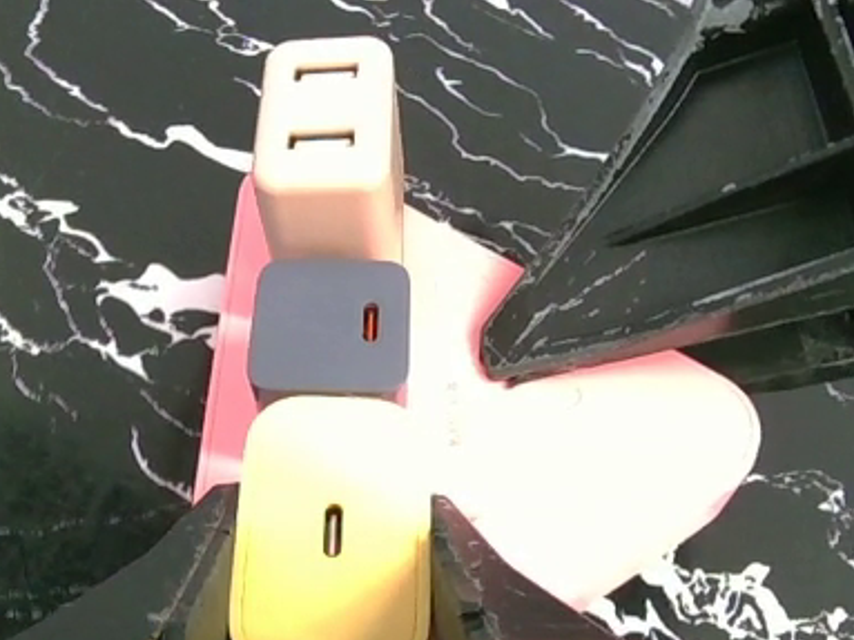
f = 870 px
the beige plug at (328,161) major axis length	5 centimetres
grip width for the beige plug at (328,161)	3 centimetres
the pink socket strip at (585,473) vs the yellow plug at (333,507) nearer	The yellow plug
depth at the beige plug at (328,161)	16 centimetres
